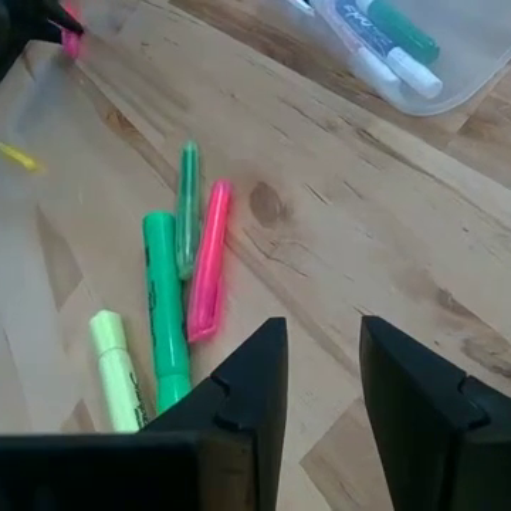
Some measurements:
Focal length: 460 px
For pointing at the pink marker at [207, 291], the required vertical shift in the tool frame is down.
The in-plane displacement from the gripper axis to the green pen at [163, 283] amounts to 2.8 inches to the left and 1.6 inches down.
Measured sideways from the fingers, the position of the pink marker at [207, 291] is 1.9 inches to the left.
